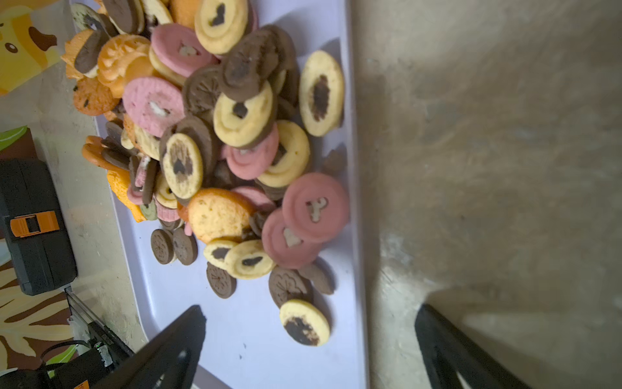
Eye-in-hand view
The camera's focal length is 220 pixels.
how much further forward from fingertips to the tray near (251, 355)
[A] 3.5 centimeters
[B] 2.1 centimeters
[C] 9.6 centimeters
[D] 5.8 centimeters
A
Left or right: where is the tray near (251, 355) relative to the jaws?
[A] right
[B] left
B
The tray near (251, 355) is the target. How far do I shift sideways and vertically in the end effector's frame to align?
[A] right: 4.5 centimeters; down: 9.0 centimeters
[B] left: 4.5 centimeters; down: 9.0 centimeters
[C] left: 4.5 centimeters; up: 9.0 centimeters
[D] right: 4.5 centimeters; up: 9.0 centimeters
B
